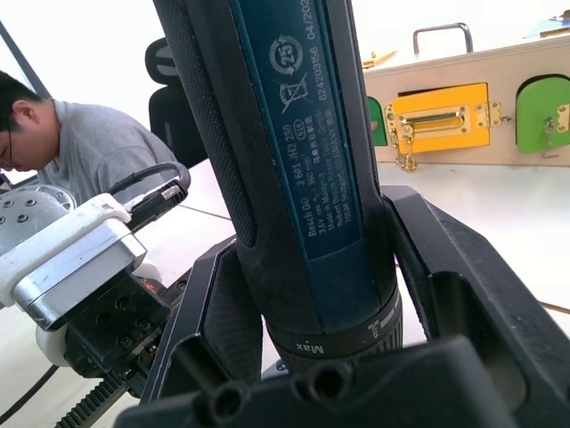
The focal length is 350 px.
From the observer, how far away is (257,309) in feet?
0.28

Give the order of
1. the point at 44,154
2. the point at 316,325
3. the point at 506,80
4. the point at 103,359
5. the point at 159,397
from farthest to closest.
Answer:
the point at 44,154, the point at 506,80, the point at 103,359, the point at 316,325, the point at 159,397

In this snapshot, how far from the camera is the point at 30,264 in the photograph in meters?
0.12

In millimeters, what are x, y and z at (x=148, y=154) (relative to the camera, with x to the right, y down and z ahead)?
(-338, -142, 860)

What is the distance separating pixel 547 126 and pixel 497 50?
3.14 inches

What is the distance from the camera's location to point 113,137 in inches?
33.40

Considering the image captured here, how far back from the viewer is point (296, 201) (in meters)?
0.06

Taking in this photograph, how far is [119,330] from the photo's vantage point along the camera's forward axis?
0.14 m

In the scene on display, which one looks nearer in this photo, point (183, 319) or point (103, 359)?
point (183, 319)

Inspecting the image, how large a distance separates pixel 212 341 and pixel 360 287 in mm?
32

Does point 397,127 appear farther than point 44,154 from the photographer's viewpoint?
No

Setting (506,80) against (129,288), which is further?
(506,80)

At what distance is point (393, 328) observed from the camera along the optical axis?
0.09 m

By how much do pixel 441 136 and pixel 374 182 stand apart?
335 mm

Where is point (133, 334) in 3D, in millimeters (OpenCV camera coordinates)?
(-62, 50, 143)

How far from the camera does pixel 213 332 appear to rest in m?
0.06

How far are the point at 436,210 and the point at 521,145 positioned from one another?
0.32 m

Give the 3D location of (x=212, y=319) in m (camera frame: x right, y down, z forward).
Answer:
(-0.013, 0.020, 0.064)

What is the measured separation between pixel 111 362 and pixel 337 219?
0.12 metres

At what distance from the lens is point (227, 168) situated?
0.07m

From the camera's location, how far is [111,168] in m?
0.83

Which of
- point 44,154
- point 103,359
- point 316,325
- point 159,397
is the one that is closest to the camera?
point 159,397

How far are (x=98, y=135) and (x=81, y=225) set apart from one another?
0.84 meters
